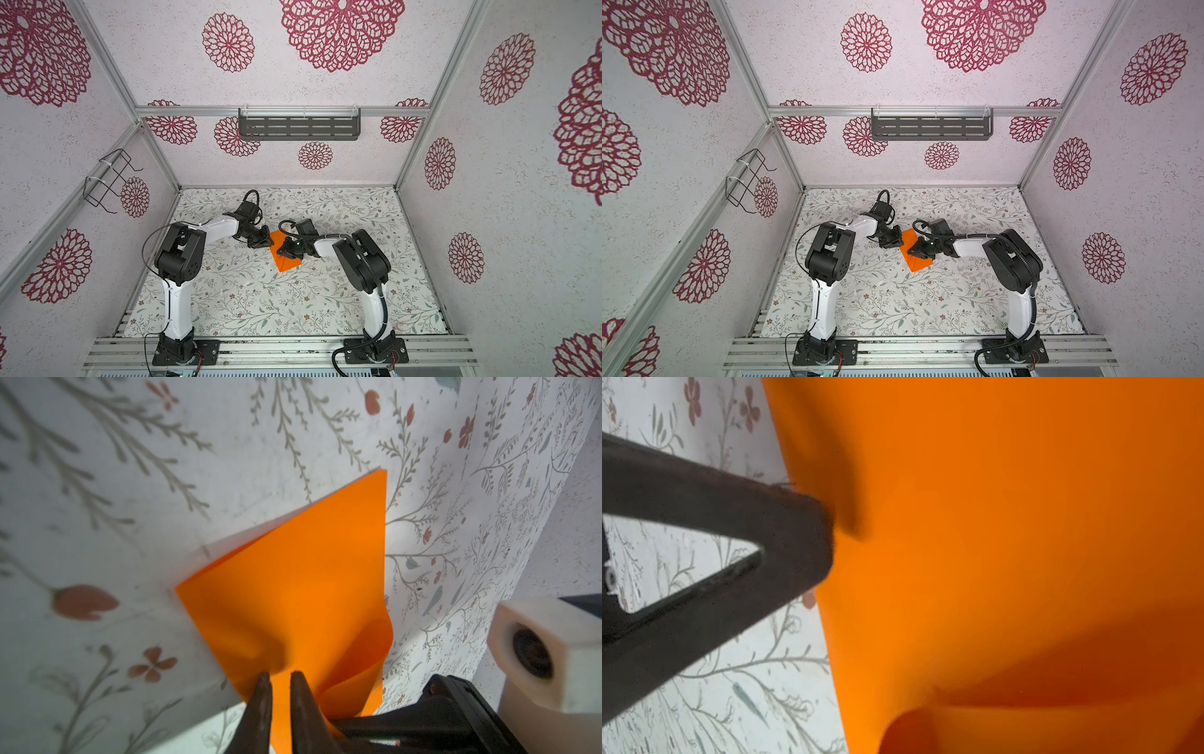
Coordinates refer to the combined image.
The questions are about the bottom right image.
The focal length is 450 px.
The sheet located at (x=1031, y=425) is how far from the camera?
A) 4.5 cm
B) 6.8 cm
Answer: B) 6.8 cm
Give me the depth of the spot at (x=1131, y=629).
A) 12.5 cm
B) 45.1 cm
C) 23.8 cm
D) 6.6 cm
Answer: D) 6.6 cm
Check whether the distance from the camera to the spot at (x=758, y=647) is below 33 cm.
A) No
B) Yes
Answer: B) Yes
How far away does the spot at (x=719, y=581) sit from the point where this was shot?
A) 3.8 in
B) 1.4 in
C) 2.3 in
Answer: A) 3.8 in
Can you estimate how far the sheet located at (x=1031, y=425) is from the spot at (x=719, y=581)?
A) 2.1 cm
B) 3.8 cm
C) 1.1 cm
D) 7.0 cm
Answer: D) 7.0 cm
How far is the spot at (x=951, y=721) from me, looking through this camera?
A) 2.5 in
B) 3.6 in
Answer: B) 3.6 in
